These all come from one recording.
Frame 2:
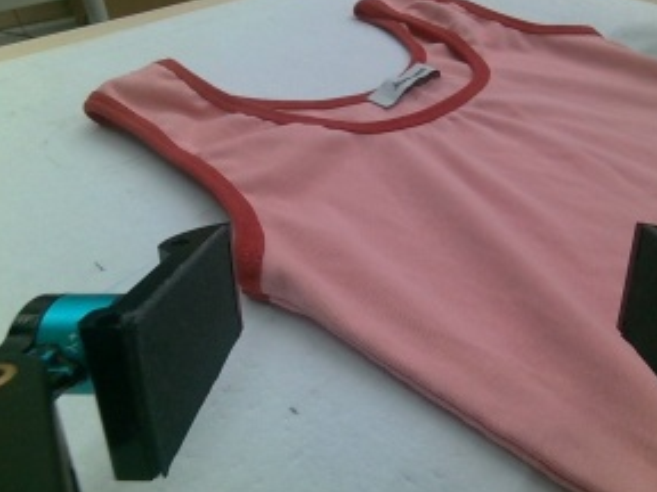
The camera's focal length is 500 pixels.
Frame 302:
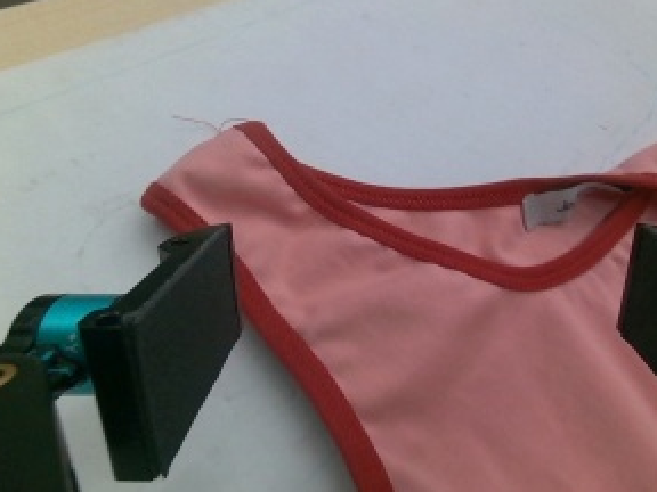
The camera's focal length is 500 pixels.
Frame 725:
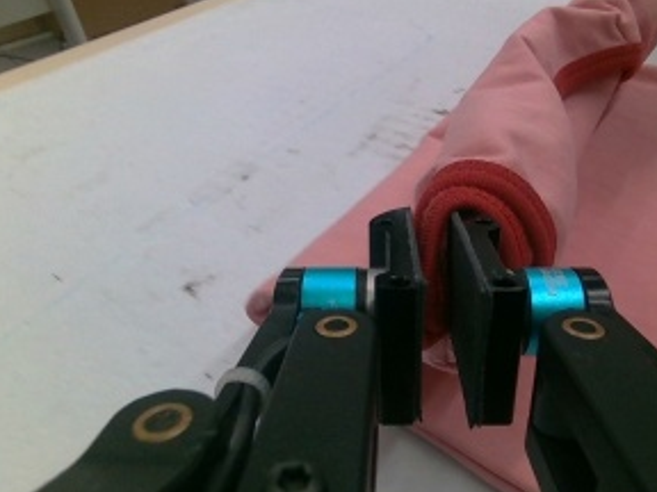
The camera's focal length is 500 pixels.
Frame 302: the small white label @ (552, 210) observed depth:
195 mm.
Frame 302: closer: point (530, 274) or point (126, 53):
Point (530, 274).
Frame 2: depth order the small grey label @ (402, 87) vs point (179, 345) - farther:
The small grey label @ (402, 87).
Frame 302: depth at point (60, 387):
77 mm.
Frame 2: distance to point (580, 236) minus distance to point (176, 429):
111 mm.
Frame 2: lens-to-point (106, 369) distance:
68 mm.
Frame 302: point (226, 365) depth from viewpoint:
151 mm.
